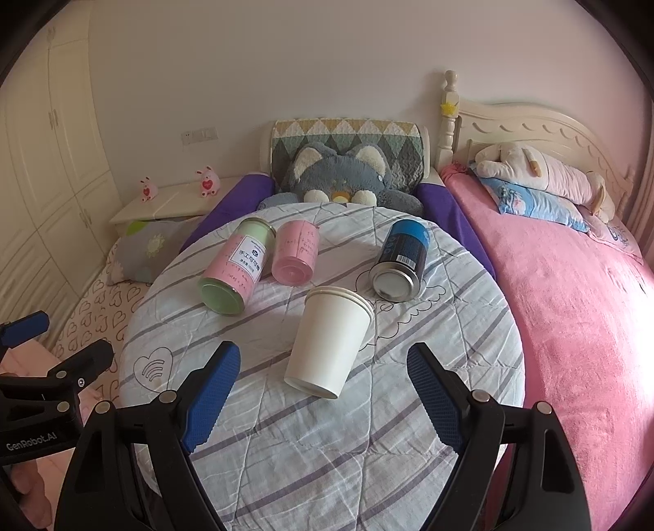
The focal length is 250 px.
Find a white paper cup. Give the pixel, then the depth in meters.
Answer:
(332, 338), 0.217 meters

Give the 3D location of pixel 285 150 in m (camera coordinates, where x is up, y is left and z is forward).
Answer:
(0.564, 0.159, 0.987)

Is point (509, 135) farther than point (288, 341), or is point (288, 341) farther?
point (509, 135)

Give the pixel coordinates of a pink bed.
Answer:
(572,294)

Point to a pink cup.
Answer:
(296, 255)

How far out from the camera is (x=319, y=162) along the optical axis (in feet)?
2.97

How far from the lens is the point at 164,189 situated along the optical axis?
134.2cm

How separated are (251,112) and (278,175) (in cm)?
42.9

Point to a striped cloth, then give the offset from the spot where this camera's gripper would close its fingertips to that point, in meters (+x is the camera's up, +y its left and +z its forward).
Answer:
[327, 440], offset (-0.109, -0.003, 0.066)

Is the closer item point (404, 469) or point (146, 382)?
point (404, 469)

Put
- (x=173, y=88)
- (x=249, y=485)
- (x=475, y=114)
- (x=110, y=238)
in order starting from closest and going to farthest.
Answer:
(x=249, y=485)
(x=475, y=114)
(x=173, y=88)
(x=110, y=238)

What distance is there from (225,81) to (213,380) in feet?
4.68

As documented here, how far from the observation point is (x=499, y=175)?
0.81 metres

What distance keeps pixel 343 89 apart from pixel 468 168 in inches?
28.19

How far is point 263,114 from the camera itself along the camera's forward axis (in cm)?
105.0

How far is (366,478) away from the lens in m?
0.17

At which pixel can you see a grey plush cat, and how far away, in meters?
(339, 182), 0.894 meters

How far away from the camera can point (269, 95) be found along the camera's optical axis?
0.98 meters

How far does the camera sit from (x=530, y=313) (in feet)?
1.50

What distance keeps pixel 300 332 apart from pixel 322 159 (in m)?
0.85

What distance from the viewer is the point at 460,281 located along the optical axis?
32.9 cm

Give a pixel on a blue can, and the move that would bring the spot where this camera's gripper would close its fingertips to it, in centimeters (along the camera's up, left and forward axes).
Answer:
[400, 261], offset (5.8, -8.7, 14.8)

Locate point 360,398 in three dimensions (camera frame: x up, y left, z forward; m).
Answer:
(-0.115, -0.037, 0.225)
